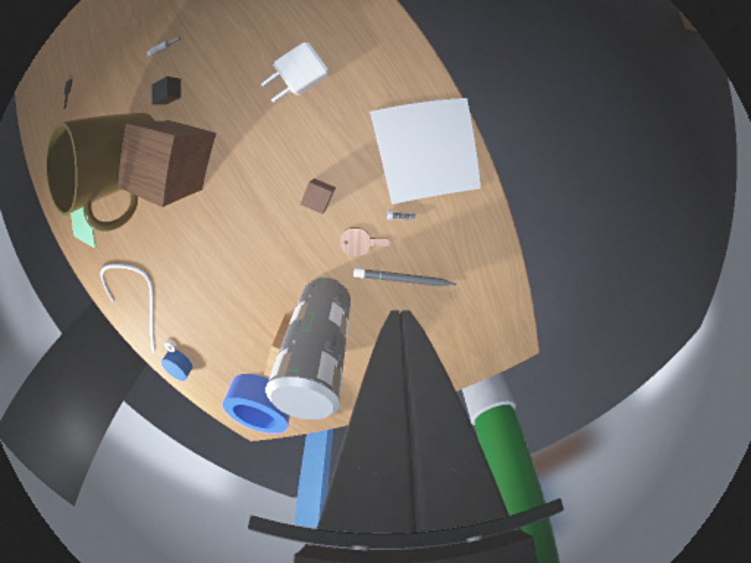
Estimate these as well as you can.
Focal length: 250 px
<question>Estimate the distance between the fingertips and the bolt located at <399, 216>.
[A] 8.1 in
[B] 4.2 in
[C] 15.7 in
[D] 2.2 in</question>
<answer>[B] 4.2 in</answer>
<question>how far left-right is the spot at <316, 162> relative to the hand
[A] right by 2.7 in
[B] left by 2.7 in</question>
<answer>[B] left by 2.7 in</answer>
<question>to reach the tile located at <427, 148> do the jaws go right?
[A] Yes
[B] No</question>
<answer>[A] Yes</answer>
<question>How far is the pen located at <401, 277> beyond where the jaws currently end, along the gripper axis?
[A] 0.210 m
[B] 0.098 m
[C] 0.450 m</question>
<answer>[B] 0.098 m</answer>
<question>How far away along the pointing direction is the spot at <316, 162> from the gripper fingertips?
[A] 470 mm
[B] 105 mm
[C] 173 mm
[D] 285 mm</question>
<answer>[B] 105 mm</answer>
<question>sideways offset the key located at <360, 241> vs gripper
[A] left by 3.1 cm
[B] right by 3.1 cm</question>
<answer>[A] left by 3.1 cm</answer>
